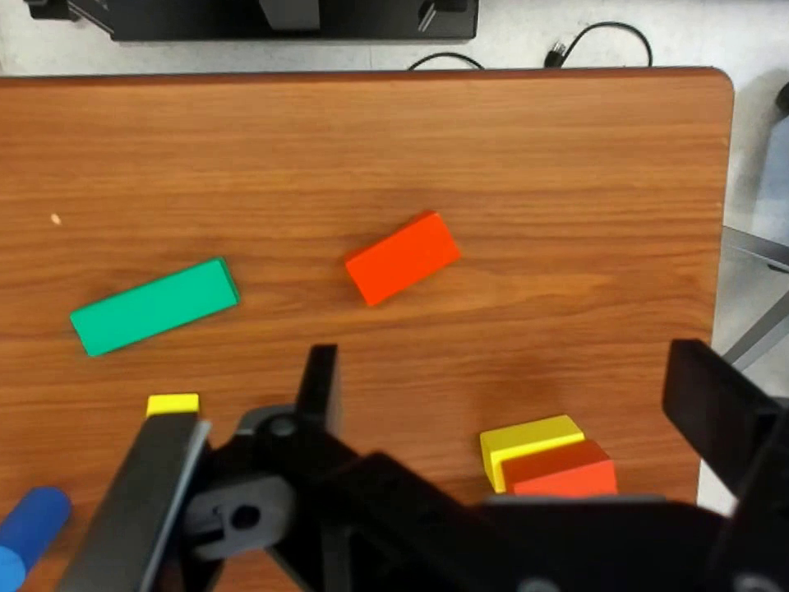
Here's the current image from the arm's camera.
If the yellow block at pixel [525, 438] is tapped gently on its left side as the camera sees it, so it shifts a bit, are the orange block at pixel [401, 260] and the yellow block at pixel [525, 438] further apart or closer together afterwards?
Further apart
If a reach ended at the yellow block at pixel [525, 438] instead of the orange block at pixel [401, 260], which way must the arm go to fix it, left or right?
Left
A graduated filter darkens the photo progressively toward its bottom edge. Which of the orange block at pixel [401, 260] or the yellow block at pixel [525, 438] gets darkened more?
The yellow block
